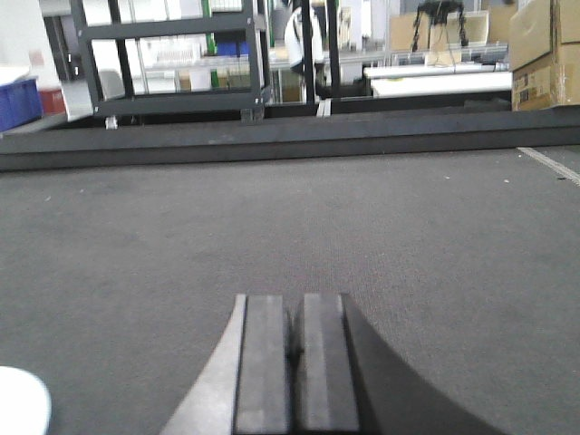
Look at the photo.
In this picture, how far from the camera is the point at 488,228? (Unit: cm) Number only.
61.1
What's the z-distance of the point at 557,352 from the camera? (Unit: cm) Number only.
38.1
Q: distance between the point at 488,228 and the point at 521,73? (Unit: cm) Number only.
65.2
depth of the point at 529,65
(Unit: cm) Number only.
104.3
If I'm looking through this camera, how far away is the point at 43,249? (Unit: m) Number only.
0.661
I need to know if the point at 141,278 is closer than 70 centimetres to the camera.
Yep.
